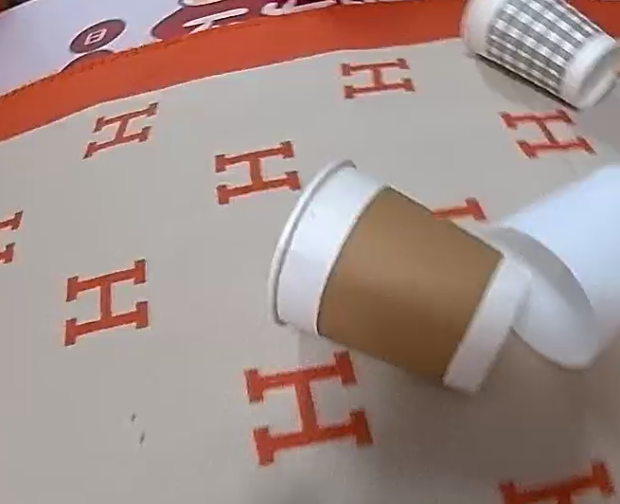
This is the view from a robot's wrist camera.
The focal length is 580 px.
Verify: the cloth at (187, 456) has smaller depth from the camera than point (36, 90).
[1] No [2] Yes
2

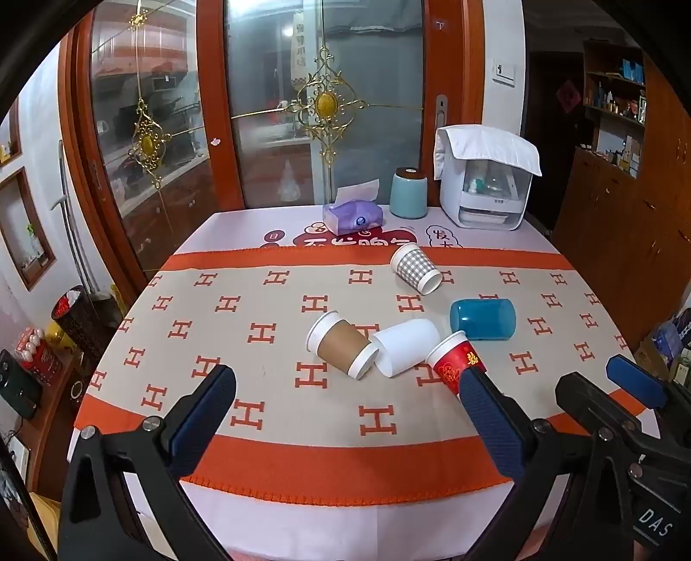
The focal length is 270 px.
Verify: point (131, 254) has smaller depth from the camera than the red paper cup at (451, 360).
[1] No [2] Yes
1

